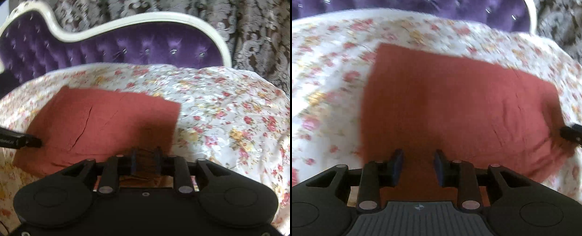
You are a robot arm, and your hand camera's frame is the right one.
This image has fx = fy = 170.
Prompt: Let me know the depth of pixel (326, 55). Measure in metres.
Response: 0.26

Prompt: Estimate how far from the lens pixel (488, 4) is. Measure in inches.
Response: 17

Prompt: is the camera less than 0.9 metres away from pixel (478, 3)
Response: yes

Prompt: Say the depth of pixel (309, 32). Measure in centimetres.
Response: 31

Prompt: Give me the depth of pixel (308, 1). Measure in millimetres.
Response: 325

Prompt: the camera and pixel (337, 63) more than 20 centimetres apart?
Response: yes

